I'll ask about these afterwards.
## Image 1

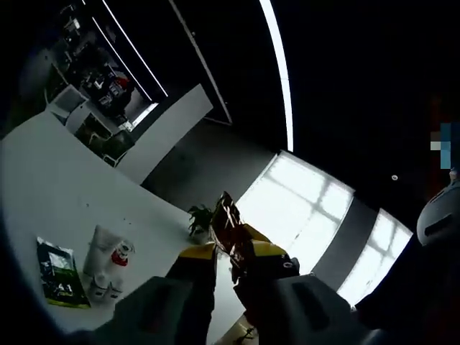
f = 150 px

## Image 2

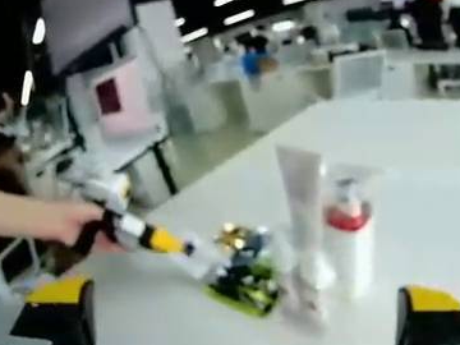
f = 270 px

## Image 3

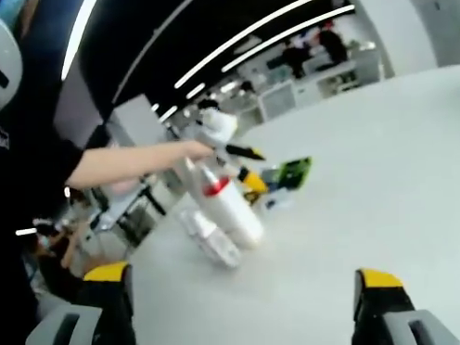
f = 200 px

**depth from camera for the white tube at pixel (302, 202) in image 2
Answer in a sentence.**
The white tube at pixel (302, 202) in image 2 is at a depth of 10.6 inches.

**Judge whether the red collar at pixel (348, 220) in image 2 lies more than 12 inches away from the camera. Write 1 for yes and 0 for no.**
0

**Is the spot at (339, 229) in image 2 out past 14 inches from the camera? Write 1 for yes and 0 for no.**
0

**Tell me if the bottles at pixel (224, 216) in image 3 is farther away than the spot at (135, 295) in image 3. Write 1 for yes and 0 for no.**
0

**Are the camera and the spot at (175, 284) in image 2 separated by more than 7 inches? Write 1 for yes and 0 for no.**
1

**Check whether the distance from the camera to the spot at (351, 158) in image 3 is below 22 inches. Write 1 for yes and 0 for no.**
1

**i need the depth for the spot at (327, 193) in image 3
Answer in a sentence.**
The z-distance from the camera to the spot at (327, 193) in image 3 is 12.5 inches.

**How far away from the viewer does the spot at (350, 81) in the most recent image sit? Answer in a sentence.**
The spot at (350, 81) in the most recent image is at a depth of 67.9 inches.

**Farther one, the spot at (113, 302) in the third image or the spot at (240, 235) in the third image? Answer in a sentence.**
Of the pair the spot at (113, 302) in the third image and the spot at (240, 235) in the third image, the one farther out is the spot at (240, 235) in the third image.

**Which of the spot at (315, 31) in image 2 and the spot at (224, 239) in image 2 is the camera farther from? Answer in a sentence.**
Comparing how far the spot at (315, 31) in image 2 and the spot at (224, 239) in image 2 are from the camera, the farther is the spot at (315, 31) in image 2.

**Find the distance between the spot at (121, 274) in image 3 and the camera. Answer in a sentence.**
The spot at (121, 274) in image 3 appears at a camera distance of 3.3 inches.

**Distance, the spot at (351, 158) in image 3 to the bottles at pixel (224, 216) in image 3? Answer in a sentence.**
The segment joining the spot at (351, 158) in image 3 and the bottles at pixel (224, 216) in image 3 has a length of 11.4 inches.

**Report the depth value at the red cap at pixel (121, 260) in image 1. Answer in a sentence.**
The camera is separated from the red cap at pixel (121, 260) in image 1 by 8.2 inches.

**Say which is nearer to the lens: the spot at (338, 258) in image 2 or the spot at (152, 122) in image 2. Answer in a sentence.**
Between the spot at (152, 122) in image 2 and the spot at (338, 258) in image 2, the nearer to the camera turns out to be the spot at (338, 258) in image 2.

